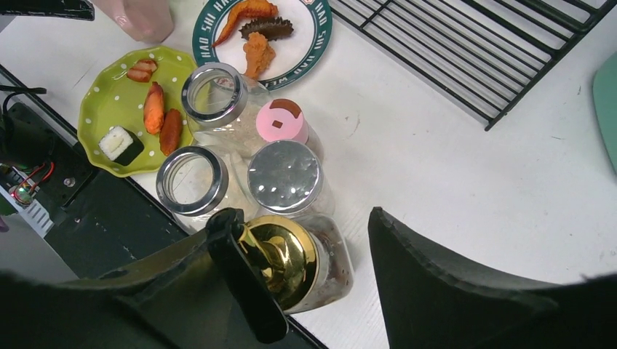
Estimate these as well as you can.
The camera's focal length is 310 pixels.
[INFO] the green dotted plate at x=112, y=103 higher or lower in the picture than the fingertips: higher
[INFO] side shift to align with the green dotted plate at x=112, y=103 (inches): 11.3 left
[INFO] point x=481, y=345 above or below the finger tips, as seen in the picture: below
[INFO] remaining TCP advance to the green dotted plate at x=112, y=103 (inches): 11.5
